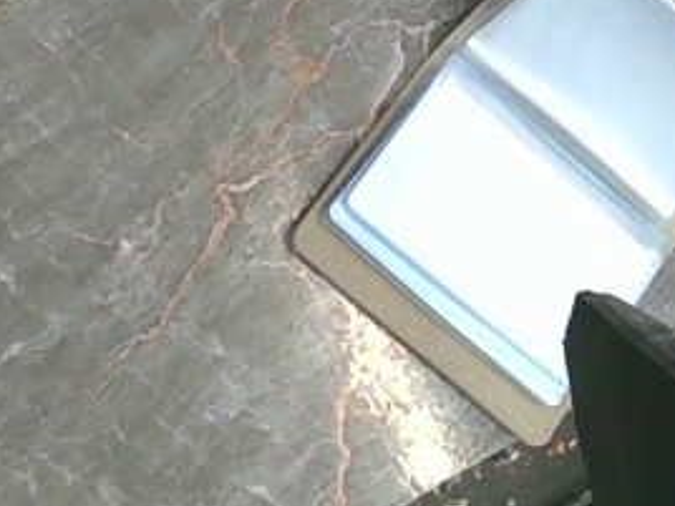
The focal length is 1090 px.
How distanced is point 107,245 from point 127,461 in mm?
63

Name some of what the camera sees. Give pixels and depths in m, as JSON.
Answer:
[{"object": "wallet", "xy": [572, 149], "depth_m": 0.348}]

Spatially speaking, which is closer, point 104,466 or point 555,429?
point 104,466

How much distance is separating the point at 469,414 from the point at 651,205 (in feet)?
0.292

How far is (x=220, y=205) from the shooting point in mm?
329

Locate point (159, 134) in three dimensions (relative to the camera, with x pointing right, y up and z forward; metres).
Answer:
(-0.054, 0.036, 0.324)

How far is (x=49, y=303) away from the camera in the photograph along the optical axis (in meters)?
0.314

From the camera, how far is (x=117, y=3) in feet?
1.055

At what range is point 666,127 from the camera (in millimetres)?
340

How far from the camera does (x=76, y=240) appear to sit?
316 mm

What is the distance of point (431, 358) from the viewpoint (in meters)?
0.342

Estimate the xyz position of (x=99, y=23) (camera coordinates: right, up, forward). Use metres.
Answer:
(-0.072, 0.069, 0.320)

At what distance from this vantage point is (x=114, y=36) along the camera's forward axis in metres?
0.321

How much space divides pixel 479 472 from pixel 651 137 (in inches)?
4.65

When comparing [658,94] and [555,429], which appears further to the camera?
[555,429]

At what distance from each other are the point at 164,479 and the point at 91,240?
73mm

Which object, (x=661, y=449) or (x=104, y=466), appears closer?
(x=661, y=449)

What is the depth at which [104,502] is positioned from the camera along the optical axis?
31.7 centimetres
